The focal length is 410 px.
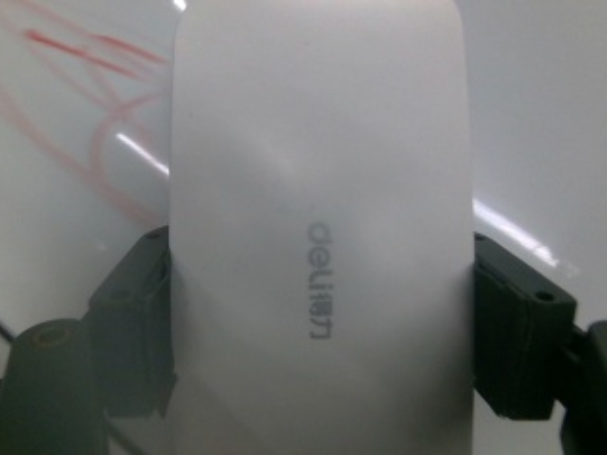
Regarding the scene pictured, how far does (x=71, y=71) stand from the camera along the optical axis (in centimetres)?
11.4

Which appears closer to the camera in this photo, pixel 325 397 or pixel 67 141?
pixel 325 397

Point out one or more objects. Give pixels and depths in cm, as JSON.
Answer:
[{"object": "white rounded plastic eraser block", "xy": [323, 236], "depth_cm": 8.1}]

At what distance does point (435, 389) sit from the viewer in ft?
0.272

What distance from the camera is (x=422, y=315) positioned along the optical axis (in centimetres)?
8.3

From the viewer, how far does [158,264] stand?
78mm

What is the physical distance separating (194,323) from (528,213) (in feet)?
0.304

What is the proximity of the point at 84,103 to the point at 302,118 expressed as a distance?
0.230 feet

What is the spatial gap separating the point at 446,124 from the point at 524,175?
4.2cm

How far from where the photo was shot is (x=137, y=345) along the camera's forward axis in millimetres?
67

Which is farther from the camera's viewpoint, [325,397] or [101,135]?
[101,135]

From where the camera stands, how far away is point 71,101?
0.114 m

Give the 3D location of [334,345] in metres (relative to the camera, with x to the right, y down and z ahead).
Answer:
(0.006, 0.023, 0.081)

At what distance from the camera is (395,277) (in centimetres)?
8.2

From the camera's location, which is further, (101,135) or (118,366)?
(101,135)

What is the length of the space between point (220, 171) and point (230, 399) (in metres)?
0.045

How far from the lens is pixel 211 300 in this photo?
0.081 meters

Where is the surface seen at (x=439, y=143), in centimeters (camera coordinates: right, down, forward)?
(2.8, -1.7, 8.7)
